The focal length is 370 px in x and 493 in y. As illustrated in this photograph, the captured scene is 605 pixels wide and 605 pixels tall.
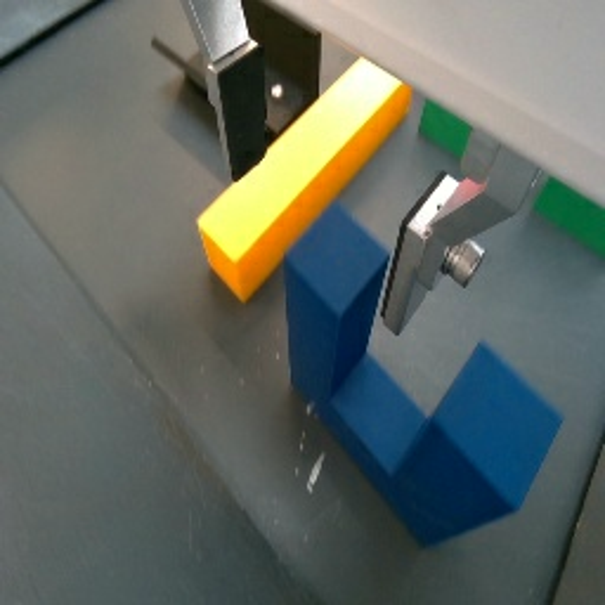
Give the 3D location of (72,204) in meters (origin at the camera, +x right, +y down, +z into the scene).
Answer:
(-0.179, -0.059, 0.293)

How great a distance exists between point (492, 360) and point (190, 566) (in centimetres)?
13.7

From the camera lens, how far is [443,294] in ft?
0.824

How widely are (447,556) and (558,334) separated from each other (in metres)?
0.133

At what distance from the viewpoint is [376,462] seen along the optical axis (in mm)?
179

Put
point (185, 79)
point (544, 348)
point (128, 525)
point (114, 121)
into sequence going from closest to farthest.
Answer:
point (128, 525), point (544, 348), point (114, 121), point (185, 79)

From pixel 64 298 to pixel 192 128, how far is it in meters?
0.154

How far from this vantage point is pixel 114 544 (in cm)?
15.0

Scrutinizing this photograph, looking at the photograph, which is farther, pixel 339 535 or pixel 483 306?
pixel 483 306

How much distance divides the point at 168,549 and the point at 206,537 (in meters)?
0.018

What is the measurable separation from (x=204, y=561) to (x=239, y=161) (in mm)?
131

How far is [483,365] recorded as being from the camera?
0.407 ft

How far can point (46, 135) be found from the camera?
1.070ft

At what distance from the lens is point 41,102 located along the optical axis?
0.345m

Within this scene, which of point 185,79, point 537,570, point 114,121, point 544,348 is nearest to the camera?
point 537,570

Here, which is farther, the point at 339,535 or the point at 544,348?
the point at 544,348

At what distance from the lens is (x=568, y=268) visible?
257mm

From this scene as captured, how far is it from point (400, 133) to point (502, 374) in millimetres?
230

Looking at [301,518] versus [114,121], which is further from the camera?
[114,121]

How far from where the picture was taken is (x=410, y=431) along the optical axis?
0.595ft

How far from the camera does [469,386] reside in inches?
4.77

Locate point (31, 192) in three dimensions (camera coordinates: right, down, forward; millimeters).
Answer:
(-216, -67, 299)

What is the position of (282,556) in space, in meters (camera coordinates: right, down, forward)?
(-0.007, 0.100, 0.192)
